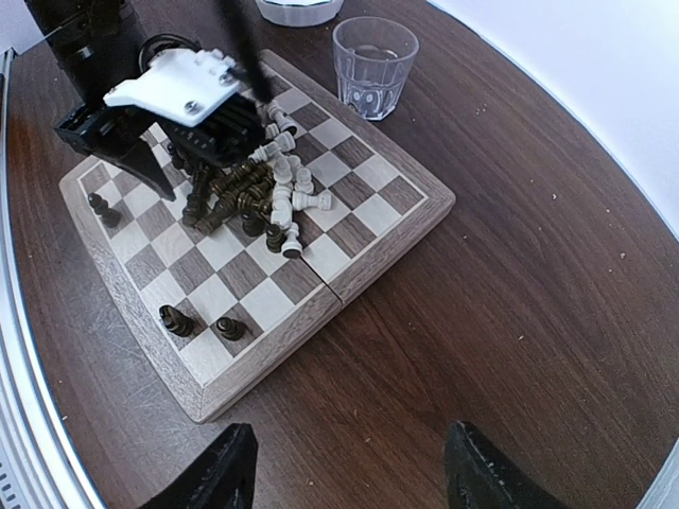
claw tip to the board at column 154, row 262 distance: 23.9 centimetres.
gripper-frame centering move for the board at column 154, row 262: 15.8 centimetres to the left; 2.8 centimetres down.
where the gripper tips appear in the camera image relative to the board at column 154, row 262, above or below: Below.
